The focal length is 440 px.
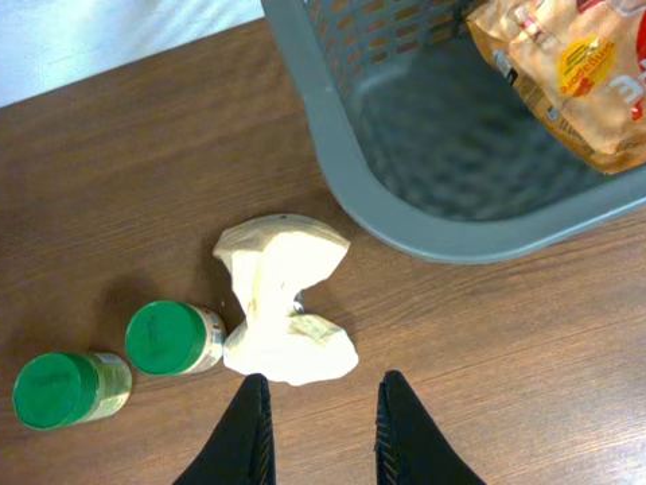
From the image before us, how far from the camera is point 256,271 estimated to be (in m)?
0.41

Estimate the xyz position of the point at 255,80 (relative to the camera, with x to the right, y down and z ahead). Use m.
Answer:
(-0.083, -0.201, 0.547)

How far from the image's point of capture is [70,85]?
1.939ft

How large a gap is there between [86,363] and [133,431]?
0.10m

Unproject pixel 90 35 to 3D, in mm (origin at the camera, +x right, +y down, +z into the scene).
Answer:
(-275, -246, 533)

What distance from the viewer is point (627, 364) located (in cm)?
40.2

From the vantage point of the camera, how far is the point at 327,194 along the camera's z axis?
49.5cm

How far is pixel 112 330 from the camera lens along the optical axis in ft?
1.63

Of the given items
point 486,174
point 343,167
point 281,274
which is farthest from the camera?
point 486,174

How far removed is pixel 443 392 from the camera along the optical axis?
0.42 m

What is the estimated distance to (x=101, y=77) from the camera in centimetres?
58.6

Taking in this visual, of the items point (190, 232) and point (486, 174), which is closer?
point (486, 174)

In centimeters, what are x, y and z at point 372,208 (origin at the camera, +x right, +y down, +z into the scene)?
(2.2, -1.5, 19.3)

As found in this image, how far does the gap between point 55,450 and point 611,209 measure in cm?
55.5

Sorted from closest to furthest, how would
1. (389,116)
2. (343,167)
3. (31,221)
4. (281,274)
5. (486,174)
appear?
1. (343,167)
2. (281,274)
3. (486,174)
4. (389,116)
5. (31,221)

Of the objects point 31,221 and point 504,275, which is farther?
point 31,221

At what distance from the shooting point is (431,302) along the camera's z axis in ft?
1.47

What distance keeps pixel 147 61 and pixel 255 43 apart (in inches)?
5.69

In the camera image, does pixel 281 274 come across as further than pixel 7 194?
No

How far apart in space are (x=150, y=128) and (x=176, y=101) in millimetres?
47

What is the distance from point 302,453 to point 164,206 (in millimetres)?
313

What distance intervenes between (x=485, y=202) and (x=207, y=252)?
0.31 m

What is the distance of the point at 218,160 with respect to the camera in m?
0.53
